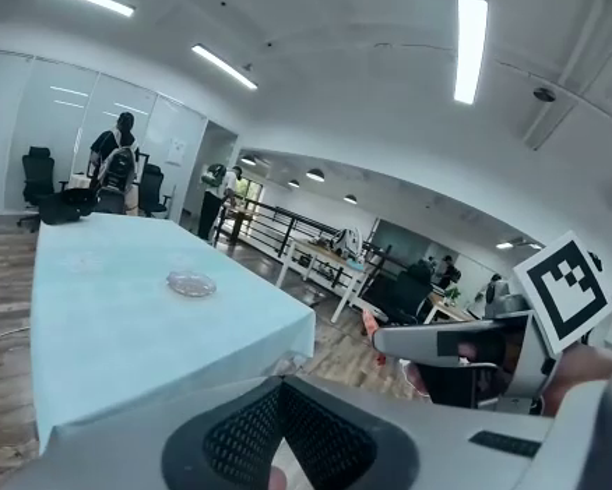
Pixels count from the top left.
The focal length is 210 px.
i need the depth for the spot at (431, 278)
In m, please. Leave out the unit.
2.771

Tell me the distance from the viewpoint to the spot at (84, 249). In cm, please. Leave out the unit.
50.3

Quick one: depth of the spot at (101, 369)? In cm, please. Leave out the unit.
21.2

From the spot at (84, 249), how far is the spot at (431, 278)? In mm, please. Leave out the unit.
3415

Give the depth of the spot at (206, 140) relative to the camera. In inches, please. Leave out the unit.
169.1

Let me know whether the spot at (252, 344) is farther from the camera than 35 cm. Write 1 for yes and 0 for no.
1

